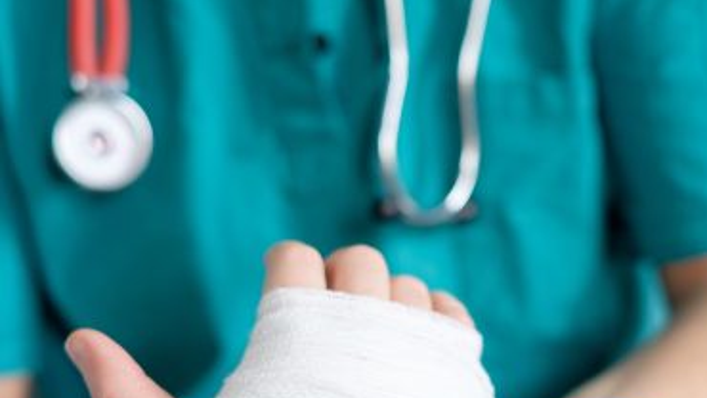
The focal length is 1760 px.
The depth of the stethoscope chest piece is 819 millimeters.
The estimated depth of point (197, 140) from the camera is 821 millimeters.
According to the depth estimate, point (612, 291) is 876 millimeters from the camera.
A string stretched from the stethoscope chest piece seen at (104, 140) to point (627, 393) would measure 269 millimeters.
